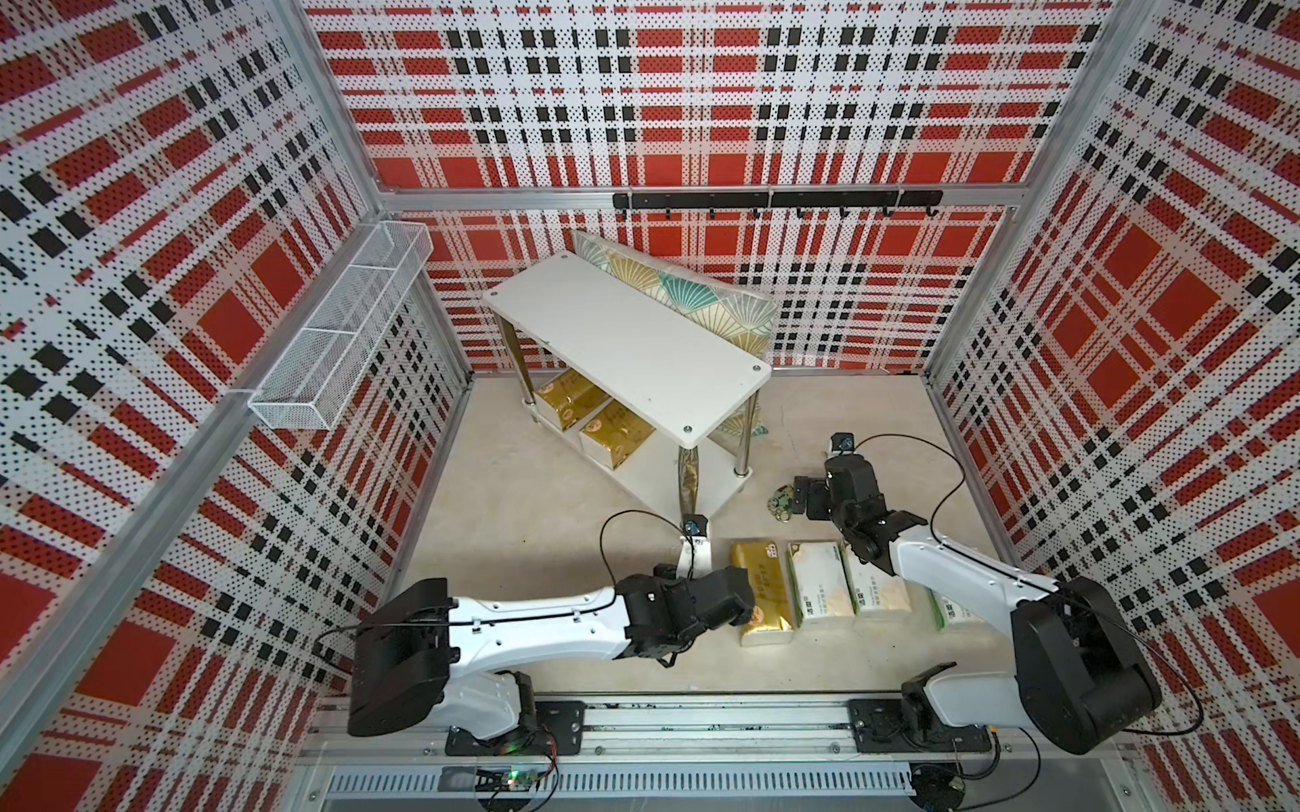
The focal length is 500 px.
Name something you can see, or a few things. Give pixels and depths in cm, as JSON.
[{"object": "fan pattern cushion", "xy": [748, 323], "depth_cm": 81.1}, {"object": "white wire mesh basket", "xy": [307, 386], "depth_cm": 69.8}, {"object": "white two-tier shelf", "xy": [654, 402], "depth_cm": 71.7}, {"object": "green sloth figure keychain", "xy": [781, 505], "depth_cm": 98.1}]
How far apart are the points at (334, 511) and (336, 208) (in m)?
0.50
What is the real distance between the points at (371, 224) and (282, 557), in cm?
57.8
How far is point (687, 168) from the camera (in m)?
0.90
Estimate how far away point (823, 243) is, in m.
1.03
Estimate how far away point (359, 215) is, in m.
0.89
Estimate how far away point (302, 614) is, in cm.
74.4
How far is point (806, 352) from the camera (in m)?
1.27
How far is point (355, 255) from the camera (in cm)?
82.0
